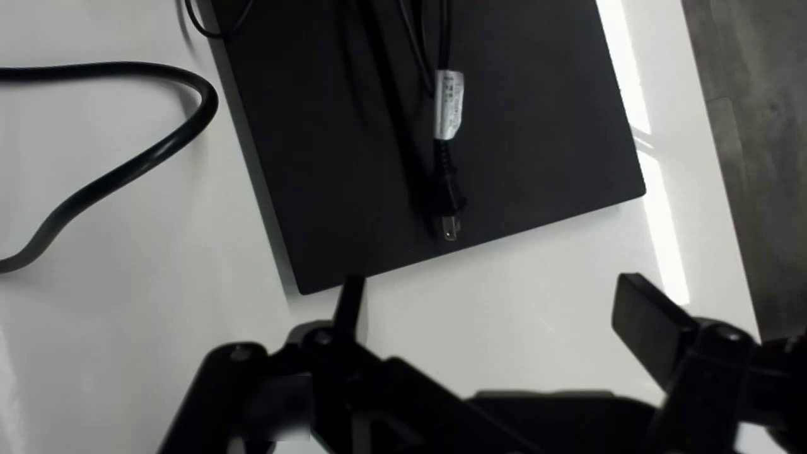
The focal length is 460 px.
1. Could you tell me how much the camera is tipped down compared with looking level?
~88°
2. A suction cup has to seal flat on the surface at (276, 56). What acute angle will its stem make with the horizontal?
~89°
